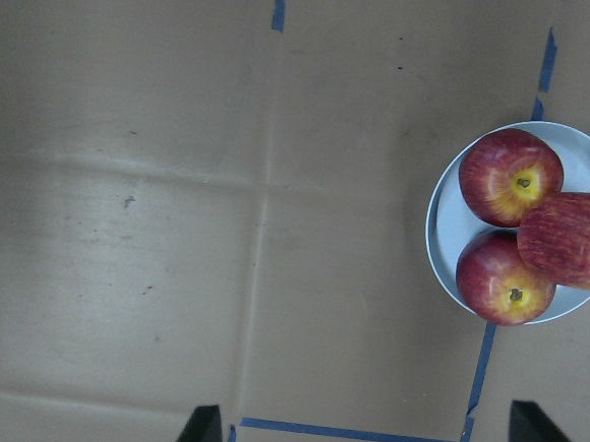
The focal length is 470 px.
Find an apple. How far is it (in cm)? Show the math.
Location: (510, 170)
Edges: (469, 207), (545, 143)
Size in pixels = √((545 - 469)² + (207 - 143)²) = 99 px
Physical size ≈ 7.3 cm
Depth = focal length × physical size / size in pixels = 470 × 7.3 / 99 = 34.7 cm
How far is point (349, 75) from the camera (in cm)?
40.7
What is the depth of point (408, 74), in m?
0.41
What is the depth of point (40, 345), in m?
0.45
